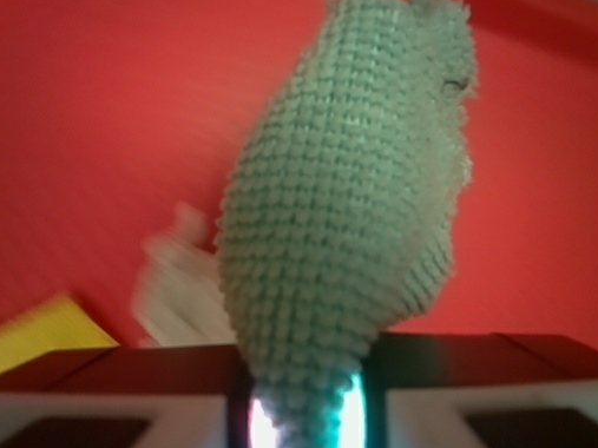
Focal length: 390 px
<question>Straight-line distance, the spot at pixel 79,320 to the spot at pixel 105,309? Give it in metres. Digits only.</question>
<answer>0.012</answer>
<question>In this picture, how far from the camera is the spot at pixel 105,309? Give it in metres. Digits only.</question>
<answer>0.161</answer>
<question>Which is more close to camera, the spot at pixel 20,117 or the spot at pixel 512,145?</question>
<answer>spot at pixel 20,117</answer>
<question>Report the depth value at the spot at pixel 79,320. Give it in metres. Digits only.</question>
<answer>0.151</answer>
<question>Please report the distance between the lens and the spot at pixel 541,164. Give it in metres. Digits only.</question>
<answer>0.182</answer>
